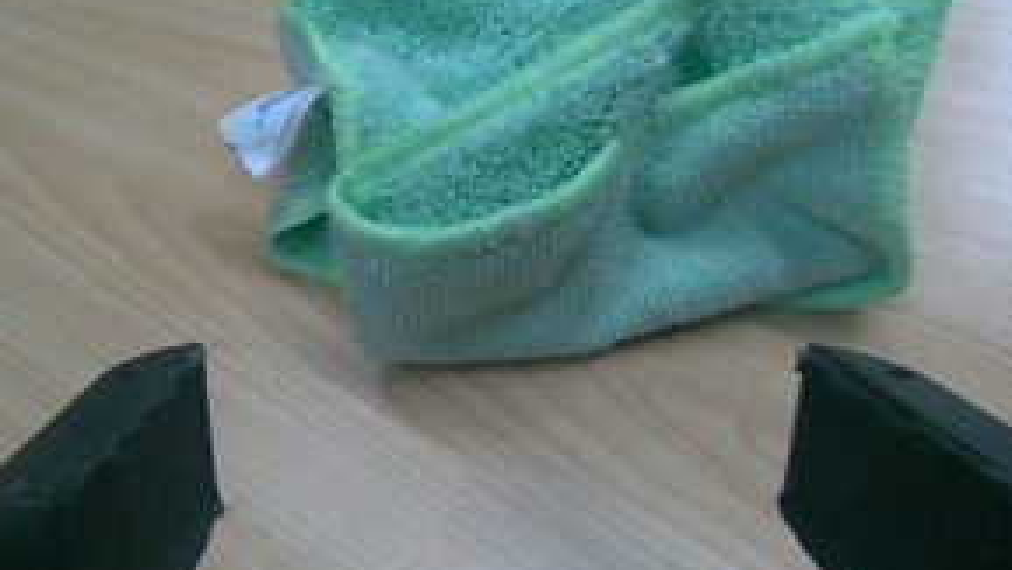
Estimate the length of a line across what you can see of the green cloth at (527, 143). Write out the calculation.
Physical size ≈ 12.1 cm
Endpoints: (295, 143), (908, 143)
Size in pixels = 908 − 295 = 613 px
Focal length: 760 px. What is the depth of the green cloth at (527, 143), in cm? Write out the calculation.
Depth = focal length × physical size / size in pixels = 760 × 12.1 / 613 = 15.0 cm
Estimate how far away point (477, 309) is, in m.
0.149
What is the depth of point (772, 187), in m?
0.149
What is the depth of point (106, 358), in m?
0.182
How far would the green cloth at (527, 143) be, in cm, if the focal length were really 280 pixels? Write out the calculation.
Depth = focal length × physical size / size in pixels = 280 × 12.1 / 613 = 5.5 cm
